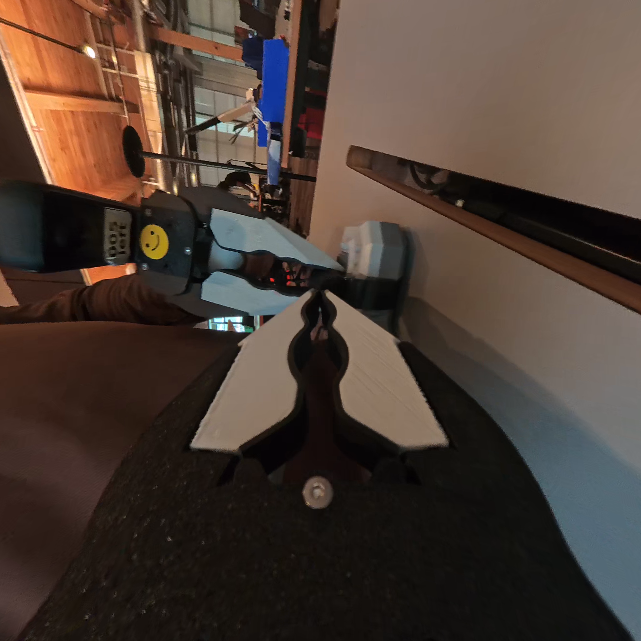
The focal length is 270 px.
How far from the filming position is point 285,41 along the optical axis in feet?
4.132

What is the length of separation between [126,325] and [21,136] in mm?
2884

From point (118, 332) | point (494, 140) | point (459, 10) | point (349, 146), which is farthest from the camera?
point (349, 146)

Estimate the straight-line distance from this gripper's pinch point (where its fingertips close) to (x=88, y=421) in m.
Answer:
0.183

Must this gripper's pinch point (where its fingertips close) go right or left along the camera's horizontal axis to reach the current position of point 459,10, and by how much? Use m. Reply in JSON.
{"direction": "right", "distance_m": 0.072}

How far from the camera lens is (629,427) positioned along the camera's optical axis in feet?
0.243

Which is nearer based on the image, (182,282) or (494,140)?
(494,140)

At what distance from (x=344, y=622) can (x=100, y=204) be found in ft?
0.717

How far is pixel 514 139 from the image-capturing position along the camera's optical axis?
108 millimetres

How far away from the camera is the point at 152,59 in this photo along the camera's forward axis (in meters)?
4.759

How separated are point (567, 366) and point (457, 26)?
17.4cm

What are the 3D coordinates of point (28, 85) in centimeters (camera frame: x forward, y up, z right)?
(308.8, 269.3, -335.6)

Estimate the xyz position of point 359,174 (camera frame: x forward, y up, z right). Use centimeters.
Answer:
(26.8, 14.5, 3.9)

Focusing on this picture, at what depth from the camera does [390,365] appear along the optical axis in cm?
8.8

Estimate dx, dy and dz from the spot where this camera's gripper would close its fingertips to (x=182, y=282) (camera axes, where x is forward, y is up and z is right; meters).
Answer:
(0.051, 0.014, -0.104)

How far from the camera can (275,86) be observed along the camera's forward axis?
1.232 m

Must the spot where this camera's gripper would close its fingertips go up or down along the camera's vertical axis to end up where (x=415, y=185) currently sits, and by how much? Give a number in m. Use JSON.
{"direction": "up", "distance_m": 0.079}

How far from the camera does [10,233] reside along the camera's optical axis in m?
0.125

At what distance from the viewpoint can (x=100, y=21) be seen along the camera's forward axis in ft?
13.494

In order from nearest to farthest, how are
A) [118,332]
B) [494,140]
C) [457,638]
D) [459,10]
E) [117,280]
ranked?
[457,638] < [494,140] < [459,10] < [118,332] < [117,280]

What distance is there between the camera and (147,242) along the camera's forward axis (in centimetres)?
20.4

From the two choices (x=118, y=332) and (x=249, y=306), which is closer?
(x=249, y=306)

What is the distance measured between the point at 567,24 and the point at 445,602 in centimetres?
16.3

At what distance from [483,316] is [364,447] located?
8.8 centimetres

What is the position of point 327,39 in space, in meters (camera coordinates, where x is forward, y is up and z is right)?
(2.196, 2.294, 0.056)

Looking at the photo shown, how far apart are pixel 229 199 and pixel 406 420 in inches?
7.15
